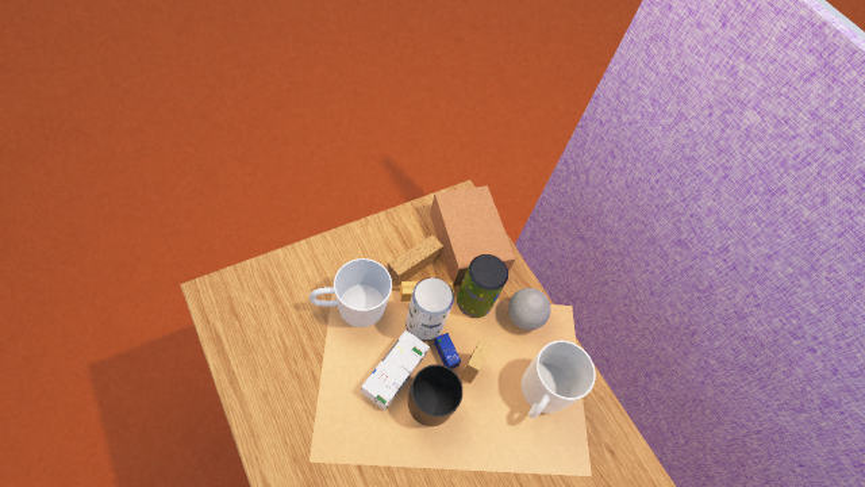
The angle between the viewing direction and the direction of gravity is 32 degrees.
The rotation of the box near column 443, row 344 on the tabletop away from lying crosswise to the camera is 66 degrees.
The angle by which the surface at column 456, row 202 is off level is 0 degrees.
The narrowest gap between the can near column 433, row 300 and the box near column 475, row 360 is 6.3 centimetres.
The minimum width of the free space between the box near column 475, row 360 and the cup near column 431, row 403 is 2.5 centimetres.
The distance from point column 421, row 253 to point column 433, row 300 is 14.9 centimetres.
